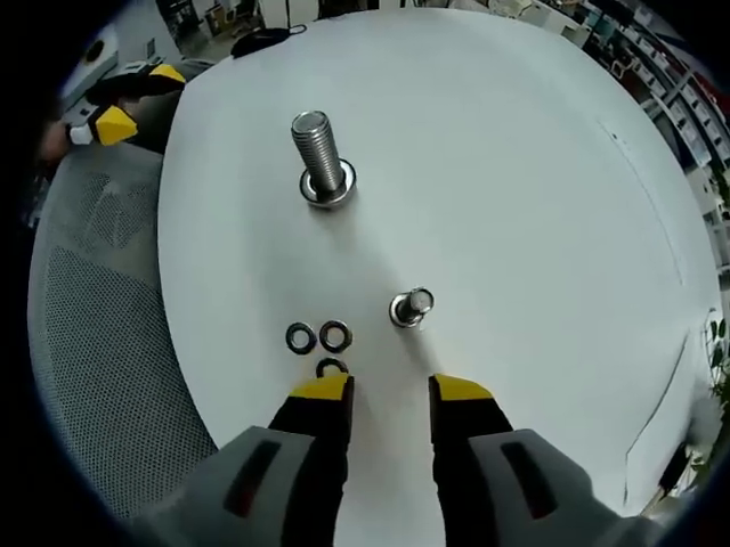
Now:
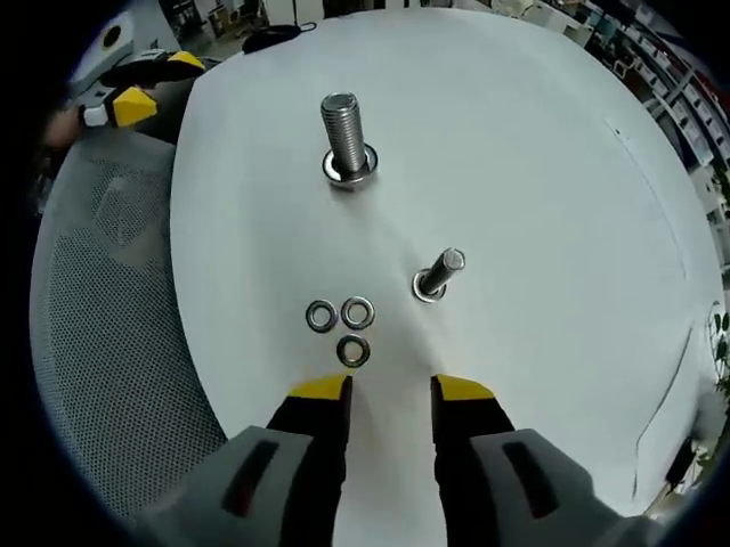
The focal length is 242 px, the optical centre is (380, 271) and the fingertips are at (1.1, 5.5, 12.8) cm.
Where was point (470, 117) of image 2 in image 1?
[460, 125]
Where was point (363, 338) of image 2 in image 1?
[341, 361]
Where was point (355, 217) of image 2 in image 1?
[334, 236]
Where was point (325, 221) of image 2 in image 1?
[304, 241]
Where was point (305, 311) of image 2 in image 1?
[285, 333]
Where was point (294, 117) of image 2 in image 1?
[278, 128]
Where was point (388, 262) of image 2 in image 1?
[367, 284]
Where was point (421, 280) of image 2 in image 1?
[398, 307]
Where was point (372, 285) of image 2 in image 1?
[352, 306]
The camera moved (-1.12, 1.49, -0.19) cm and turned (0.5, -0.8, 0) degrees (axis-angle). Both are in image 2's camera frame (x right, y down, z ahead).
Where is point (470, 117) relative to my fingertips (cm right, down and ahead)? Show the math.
Match in image 1: (460, 125)
Lens distortion: too large to triangulate
Depth ≈ 17.7 cm
Right of the camera ≈ 8.3 cm
Down from the camera ≈ -14.1 cm
Offset = (right, down, depth) − fingertips = (8.3, -14.1, 17.7) − (1.1, 5.5, 12.8) = (7.2, -19.6, 4.9) cm
Is that point where the fingertips would close? no
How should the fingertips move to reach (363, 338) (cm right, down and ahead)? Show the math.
Match in image 1: (341, 361)
Lens distortion: too large to triangulate
Depth ≈ 13.6 cm
Right of the camera = (x − centre x) × depth ÷ focal length = (363 − 380) × 13.6 ÷ 242 = -1.0 cm
Down from the camera = (y − centre y) × depth ÷ focal length = (338 − 271) × 13.6 ÷ 242 = 3.8 cm
Offset = (right, down, depth) − fingertips = (-1.0, 3.8, 13.6) − (1.1, 5.5, 12.8) = (-2.1, -1.7, 0.8) cm
Is that point where the fingertips would close? maybe
